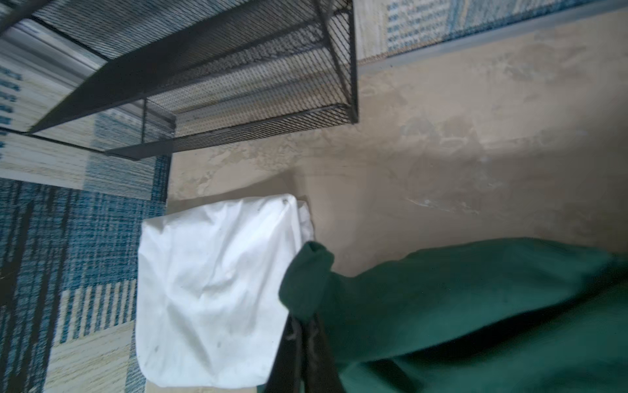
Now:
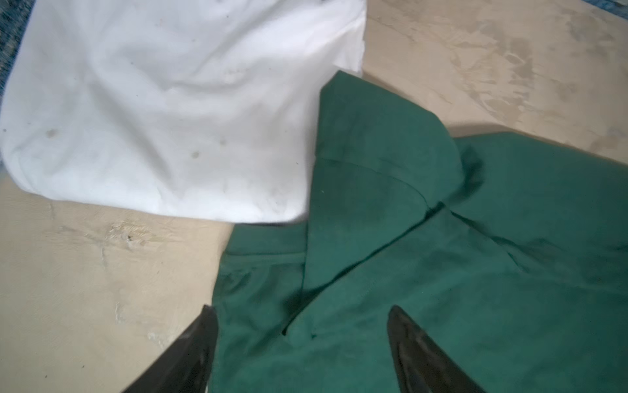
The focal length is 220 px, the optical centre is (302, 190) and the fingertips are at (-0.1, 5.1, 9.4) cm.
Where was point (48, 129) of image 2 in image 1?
[155, 346]
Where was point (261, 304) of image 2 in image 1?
out of view
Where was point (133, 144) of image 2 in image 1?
[189, 346]
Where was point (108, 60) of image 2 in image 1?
[171, 288]
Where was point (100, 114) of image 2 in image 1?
[173, 328]
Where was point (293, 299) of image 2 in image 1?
out of view
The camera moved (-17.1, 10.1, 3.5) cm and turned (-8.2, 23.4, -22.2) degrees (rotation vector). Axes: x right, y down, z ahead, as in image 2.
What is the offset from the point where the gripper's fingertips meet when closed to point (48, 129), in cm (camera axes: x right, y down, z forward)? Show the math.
In image 1: (155, 346)
Lens distortion: small
With the camera's turn undone = (155, 346) rotated by (8.2, -23.4, 22.2) degrees = (-91, 259)
Shift in x = -91 − 48 = -139 px
Pixels from centre = -91 − 302 = -393 px
Depth = (focal length × move right − pixels from centre × move ahead) / shift = (220 × (-17.1) − (-393) × 3.5) / (-139) = (-3762 − (-1375.5)) / (-139) = -2386.5 / (-139) = 17.2 cm
Right of the camera ≈ -19.9 cm
Down from the camera ≈ -4.4 cm
Offset = (right, down, depth) − fingertips = (-19.9, -4.4, 17.2) − (-0.1, 5.1, 9.4) = (-19.8, -9.5, 7.8) cm
Is that point where the fingertips would close? no
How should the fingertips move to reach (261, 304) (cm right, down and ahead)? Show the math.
In image 1: out of view, so can't triangulate
Estimated depth ≈ 20.2 cm
Right of the camera ≈ -3.8 cm
Down from the camera ≈ 9.8 cm
Offset = (right, down, depth) − fingertips = (-3.8, 9.8, 20.2) − (-0.1, 5.1, 9.4) = (-3.7, 4.7, 10.8) cm
Is that point where the fingertips would close? no
